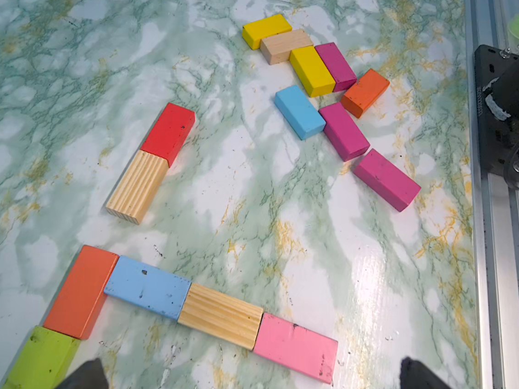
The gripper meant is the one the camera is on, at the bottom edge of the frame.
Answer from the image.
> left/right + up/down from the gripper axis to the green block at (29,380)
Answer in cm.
left 14.2 centimeters; down 10.1 centimeters
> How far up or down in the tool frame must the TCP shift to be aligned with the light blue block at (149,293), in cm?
down 7.5 centimeters
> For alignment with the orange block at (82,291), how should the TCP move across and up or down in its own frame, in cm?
left 12.1 centimeters; down 7.0 centimeters
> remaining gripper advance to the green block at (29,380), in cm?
approximately 6.9 centimeters
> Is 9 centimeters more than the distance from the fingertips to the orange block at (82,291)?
no
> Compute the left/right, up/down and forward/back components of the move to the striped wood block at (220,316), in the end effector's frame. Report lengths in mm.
left 18 millimeters; down 89 millimeters; forward 110 millimeters
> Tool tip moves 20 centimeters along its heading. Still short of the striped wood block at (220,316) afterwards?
no
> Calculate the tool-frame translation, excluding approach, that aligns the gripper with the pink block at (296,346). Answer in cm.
right 3.8 centimeters; down 10.4 centimeters
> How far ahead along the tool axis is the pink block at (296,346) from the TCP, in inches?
approximately 3.8 inches
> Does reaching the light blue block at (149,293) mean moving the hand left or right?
left
